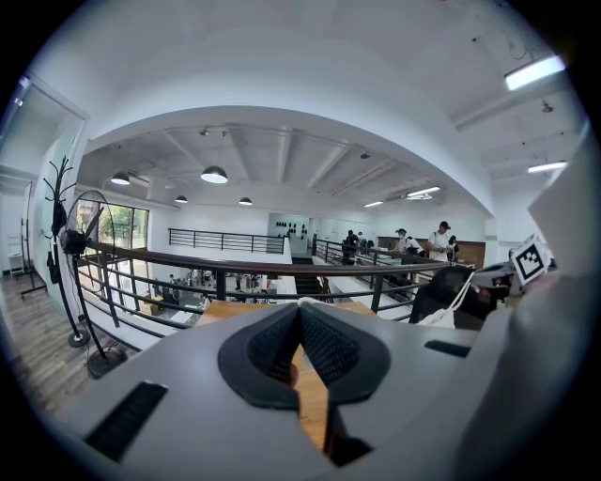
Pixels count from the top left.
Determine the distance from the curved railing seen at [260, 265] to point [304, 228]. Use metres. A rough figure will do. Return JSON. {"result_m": 6.3}
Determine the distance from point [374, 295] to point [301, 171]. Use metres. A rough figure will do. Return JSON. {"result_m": 5.2}
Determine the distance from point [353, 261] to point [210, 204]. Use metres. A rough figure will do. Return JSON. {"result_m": 6.5}
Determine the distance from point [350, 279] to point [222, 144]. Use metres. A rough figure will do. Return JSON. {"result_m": 5.3}
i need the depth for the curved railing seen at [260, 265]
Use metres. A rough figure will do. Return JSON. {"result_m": 0.9}
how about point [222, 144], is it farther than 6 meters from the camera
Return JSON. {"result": false}
